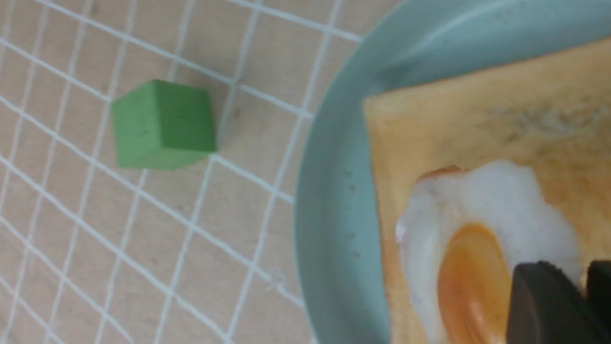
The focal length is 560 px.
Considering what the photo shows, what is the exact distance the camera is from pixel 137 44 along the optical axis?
34.2cm

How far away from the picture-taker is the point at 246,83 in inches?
11.23

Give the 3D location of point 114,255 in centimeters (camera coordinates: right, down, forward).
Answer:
(-11.4, 5.0, 34.7)

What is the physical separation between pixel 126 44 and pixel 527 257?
11.47 inches

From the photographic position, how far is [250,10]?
28.6 centimetres

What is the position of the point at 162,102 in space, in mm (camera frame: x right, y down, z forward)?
(-68, -34, 277)

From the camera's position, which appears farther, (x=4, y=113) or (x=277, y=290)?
(x=4, y=113)

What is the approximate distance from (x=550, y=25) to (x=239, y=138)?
156 mm

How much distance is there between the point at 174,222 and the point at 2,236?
190mm

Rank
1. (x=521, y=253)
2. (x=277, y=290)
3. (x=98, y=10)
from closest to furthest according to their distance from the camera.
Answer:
1. (x=521, y=253)
2. (x=277, y=290)
3. (x=98, y=10)

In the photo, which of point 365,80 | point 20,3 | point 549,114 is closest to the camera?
point 549,114

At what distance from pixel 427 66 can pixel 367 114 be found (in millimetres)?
31

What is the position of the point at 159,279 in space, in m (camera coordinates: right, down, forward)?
(-0.081, 0.060, 0.320)

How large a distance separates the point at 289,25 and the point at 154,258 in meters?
0.152

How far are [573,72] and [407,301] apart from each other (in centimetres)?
9.7

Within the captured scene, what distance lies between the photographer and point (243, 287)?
0.918 ft

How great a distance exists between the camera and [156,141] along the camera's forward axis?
10.71 inches

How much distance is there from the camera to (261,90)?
0.915 ft

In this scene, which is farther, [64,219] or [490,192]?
[64,219]

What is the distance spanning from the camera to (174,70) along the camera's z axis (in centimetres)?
32.0

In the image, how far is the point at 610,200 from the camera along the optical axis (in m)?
0.162

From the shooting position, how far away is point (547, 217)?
0.123 metres

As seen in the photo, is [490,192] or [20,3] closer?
[490,192]
